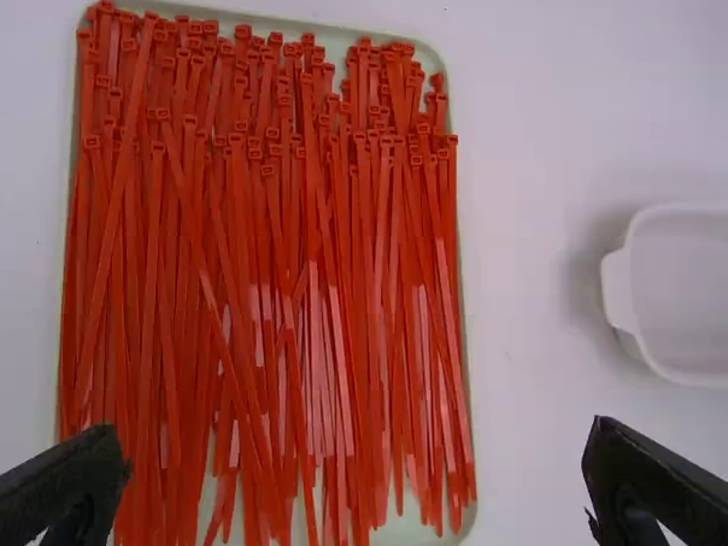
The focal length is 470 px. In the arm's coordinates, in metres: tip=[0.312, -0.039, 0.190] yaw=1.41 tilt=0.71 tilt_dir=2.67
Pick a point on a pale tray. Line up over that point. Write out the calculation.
Pale tray: at (458, 526)
Spot straight below the gripper: (269, 400)
Offset right in the picture ~ 0.134 m
Offset up in the picture ~ -0.088 m
Picture right, in the arm's axes = (cos(yaw), sin(yaw)) = (cos(1.41), sin(1.41)) = (0.160, 0.987)
Picture up, in the arm's axes = (-sin(yaw), cos(yaw)) = (-0.987, 0.160)
Move = offset right * picture right + offset up * picture up = 0.134 * (0.160, 0.987) + (-0.088) * (-0.987, 0.160) = (0.108, 0.118) m
Target = tip + move = (0.312, -0.039) + (0.108, 0.118) = (0.420, 0.079) m
Distance to move = sqrt(0.108**2 + 0.118**2) = 0.160 m
Already lined up (within 0.02 m)? 0.160 >= 0.02, so no
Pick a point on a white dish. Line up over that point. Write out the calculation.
White dish: at (677, 293)
Spot straight below the gripper: (269, 400)
Offset right in the picture ~ 0.351 m
Offset up in the picture ~ 0.083 m
Picture right, in the arm's axes = (cos(yaw), sin(yaw)) = (cos(1.41), sin(1.41)) = (0.160, 0.987)
Picture up, in the arm's axes = (-sin(yaw), cos(yaw)) = (-0.987, 0.160)
Move = offset right * picture right + offset up * picture up = 0.351 * (0.160, 0.987) + 0.083 * (-0.987, 0.160) = (-0.026, 0.360) m
Target = tip + move = (0.312, -0.039) + (-0.026, 0.360) = (0.286, 0.321) m
Distance to move = sqrt((-0.026)**2 + 0.360**2) = 0.361 m
Already lined up (within 0.02 m)? 0.361 >= 0.02, so no
